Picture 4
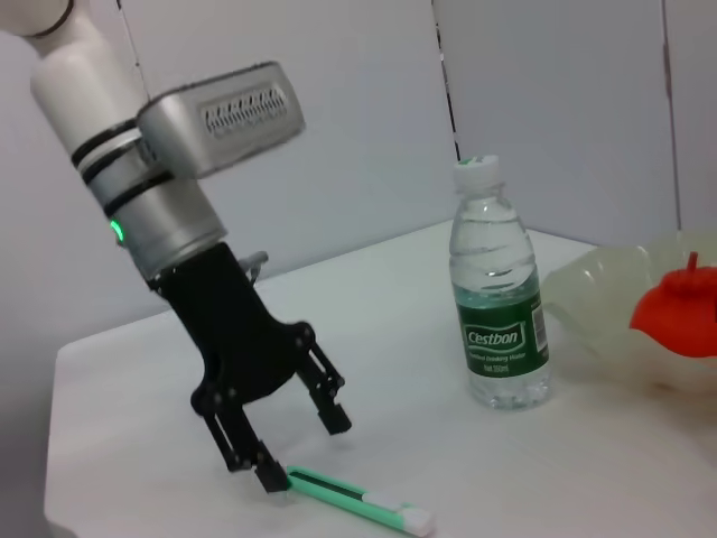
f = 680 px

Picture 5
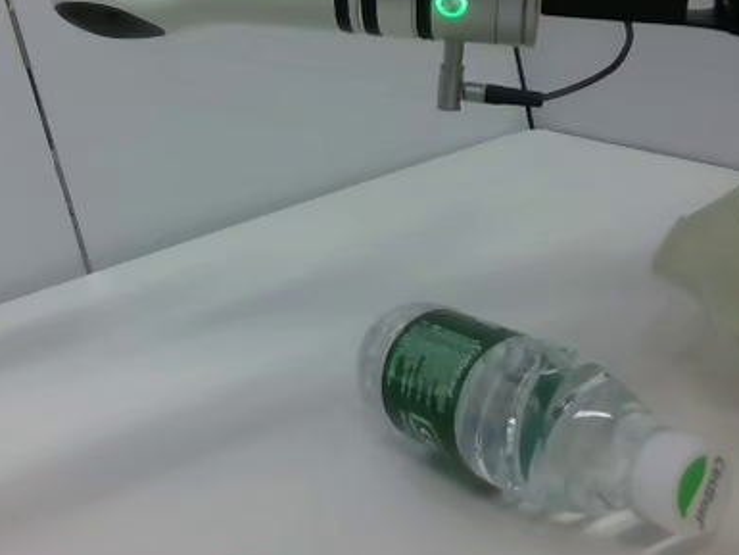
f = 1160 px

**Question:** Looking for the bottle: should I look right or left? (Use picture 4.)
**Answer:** right

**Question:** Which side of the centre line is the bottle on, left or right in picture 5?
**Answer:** right

